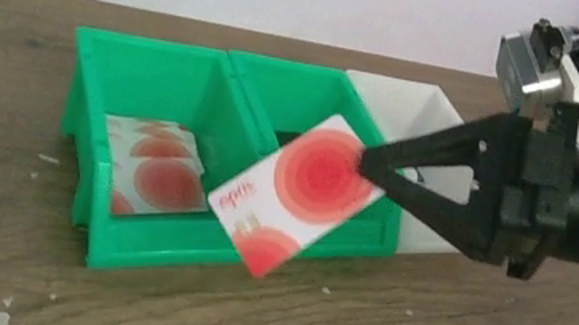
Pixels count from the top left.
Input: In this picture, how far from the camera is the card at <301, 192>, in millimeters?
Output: Estimated at 330 mm.
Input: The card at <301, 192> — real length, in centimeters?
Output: Maybe 7.8 cm.
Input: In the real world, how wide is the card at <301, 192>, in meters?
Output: I'd estimate 0.052 m.
